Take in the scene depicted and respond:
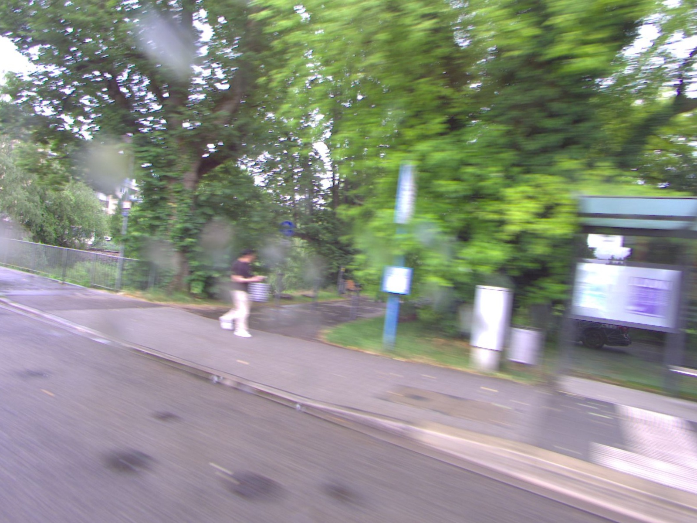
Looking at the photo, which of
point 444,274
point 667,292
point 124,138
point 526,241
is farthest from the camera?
point 124,138

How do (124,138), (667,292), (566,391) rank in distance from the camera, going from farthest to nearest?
(124,138), (667,292), (566,391)

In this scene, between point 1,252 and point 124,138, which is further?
point 1,252

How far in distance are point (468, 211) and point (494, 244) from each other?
0.80m

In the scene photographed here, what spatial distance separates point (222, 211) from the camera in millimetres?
13286

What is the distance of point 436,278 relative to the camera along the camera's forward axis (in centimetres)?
762

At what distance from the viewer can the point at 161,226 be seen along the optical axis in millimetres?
12336

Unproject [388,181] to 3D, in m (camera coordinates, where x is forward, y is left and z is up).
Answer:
(8.89, -0.81, 1.57)

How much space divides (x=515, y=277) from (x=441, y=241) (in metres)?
1.71

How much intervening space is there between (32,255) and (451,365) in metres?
14.3

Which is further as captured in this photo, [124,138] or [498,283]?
[124,138]

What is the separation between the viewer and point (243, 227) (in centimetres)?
1385

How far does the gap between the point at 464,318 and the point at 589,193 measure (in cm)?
301

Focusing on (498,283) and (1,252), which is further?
(1,252)

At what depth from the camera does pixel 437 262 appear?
748 centimetres

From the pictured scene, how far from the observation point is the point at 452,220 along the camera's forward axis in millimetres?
8402

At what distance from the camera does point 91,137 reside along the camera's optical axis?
15.5 meters

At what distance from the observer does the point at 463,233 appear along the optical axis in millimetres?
9305

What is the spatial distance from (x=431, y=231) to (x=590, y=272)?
9.13 ft

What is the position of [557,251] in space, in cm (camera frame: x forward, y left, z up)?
(799, -378, 16)

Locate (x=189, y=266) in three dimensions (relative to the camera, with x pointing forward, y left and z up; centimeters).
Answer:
(1247, 469, -16)

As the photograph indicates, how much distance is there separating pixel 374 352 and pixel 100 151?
1315 cm

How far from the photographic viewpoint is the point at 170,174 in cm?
1201
